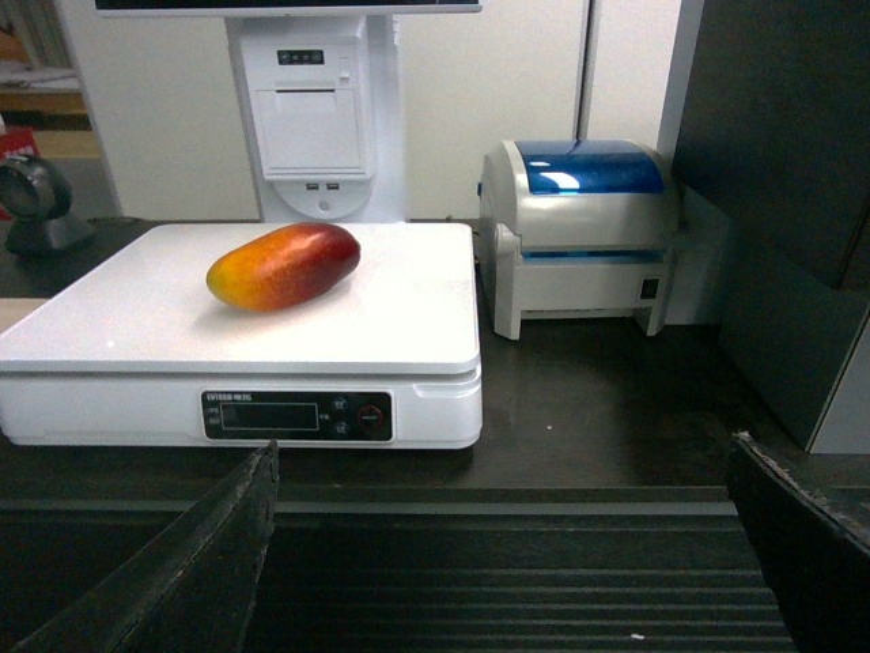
the ribbed checkout lateral offset from jaws: Right by 1.2 inches
fingertip-to-mango lateral offset: Left by 5.2 inches
gripper advance needed to reach the ribbed checkout: 7.8 inches
jaw tips to the mango forward along the tool axis: 11.7 inches
